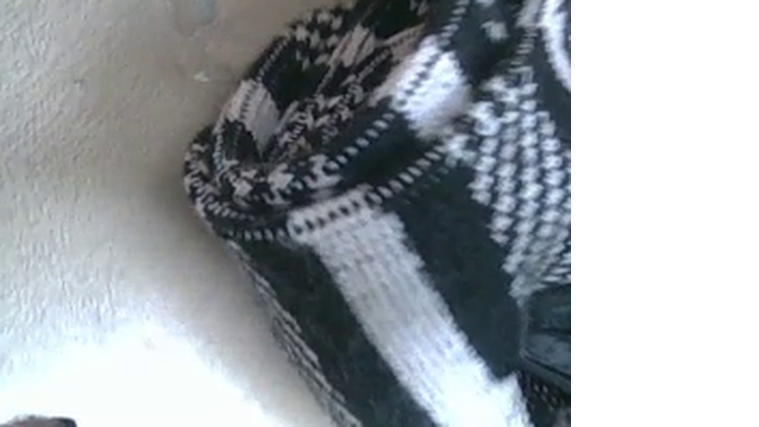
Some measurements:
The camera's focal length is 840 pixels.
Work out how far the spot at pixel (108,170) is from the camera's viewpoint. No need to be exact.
About 0.13 meters

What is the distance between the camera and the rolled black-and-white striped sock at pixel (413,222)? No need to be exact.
About 0.11 meters

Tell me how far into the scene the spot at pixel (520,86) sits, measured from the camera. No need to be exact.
About 0.11 meters

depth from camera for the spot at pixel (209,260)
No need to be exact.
About 0.14 meters

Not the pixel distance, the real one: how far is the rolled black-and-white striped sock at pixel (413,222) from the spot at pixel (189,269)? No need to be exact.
About 0.05 meters

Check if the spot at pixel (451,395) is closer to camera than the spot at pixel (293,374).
Yes

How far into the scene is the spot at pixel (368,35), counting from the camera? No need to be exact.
About 0.13 meters

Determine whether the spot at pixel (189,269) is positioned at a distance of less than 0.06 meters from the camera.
No

